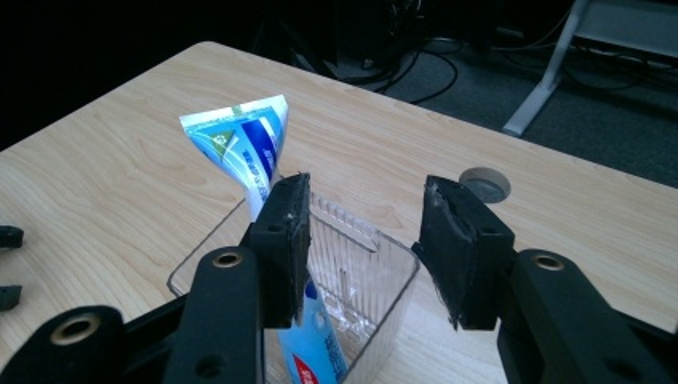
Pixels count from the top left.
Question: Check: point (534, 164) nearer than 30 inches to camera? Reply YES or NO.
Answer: YES

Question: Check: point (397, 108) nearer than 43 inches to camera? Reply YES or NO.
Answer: YES

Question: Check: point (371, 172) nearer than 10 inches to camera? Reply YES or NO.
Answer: NO

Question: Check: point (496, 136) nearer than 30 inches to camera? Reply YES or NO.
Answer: YES

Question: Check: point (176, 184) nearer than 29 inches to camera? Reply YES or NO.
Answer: YES

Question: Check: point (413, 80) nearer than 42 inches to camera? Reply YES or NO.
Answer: NO

